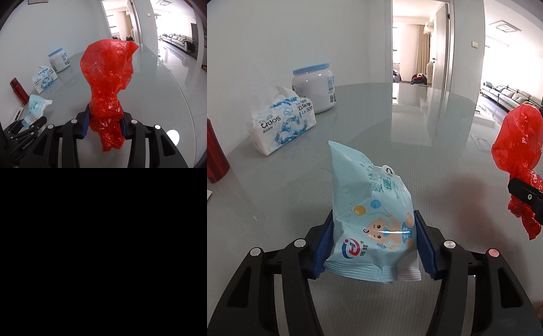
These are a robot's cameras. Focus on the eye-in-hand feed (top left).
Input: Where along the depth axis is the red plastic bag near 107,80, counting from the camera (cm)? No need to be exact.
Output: 9 cm
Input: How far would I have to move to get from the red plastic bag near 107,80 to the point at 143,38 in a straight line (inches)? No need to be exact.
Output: 82 in
